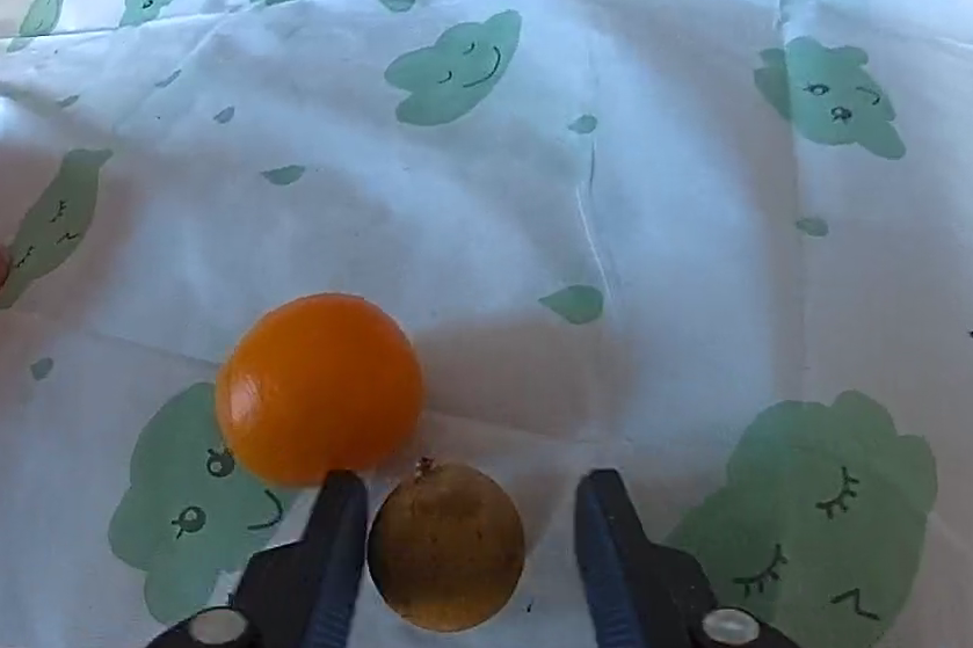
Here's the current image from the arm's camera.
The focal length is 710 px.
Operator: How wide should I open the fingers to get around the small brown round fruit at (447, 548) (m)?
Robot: 0.026 m
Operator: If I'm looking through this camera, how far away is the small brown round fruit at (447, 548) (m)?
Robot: 0.106 m
